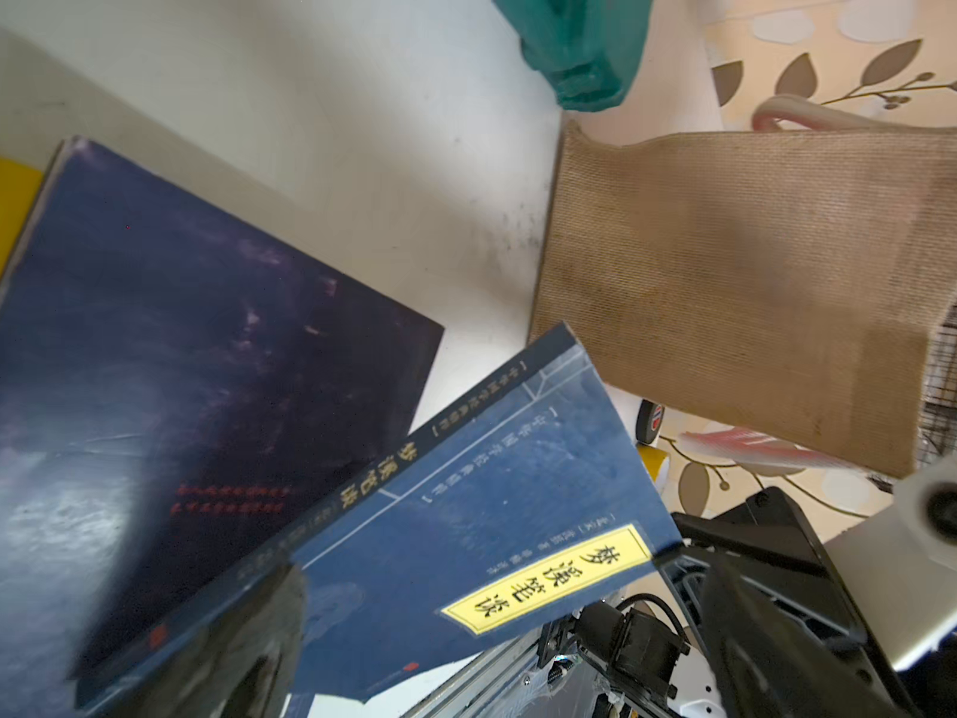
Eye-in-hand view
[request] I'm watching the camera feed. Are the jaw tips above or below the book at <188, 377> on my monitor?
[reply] The jaw tips appear below the book at <188, 377> in the picture.
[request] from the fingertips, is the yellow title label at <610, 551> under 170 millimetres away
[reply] yes
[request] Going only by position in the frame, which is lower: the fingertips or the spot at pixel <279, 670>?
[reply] The spot at pixel <279, 670> is lower in the frame.
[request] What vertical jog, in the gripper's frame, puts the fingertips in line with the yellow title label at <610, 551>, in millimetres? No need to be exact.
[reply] The TCP, moving up or down in the end effector's frame to center on the yellow title label at <610, 551>, needs to go 58 millimetres down.
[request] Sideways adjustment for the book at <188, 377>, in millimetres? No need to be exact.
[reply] In the left-right direction, the book at <188, 377> is displaced from the claw by 102 millimetres to the left.
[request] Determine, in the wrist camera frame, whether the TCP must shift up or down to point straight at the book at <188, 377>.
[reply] To line up on the book at <188, 377>, the camera view shows the gripper should go up.
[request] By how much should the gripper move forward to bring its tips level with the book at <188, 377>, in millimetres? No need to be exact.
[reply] The forward offset of the book at <188, 377> from the gripper's fingertips along the gripper's pointing direction is 51 millimetres.
